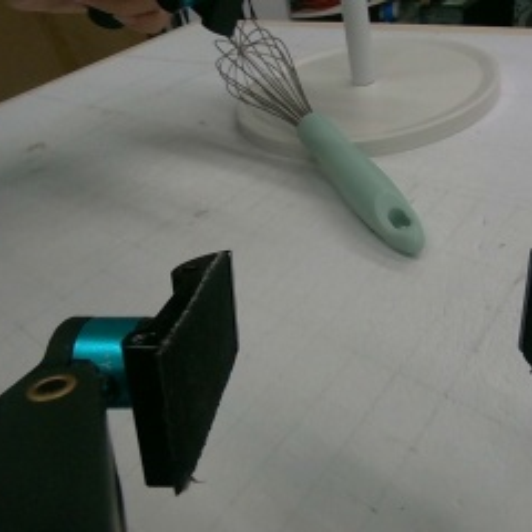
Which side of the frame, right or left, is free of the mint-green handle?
Left
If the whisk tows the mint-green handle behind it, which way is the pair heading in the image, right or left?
Left
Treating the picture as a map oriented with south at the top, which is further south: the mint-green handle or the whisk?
The whisk
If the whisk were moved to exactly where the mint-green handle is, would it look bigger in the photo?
Yes
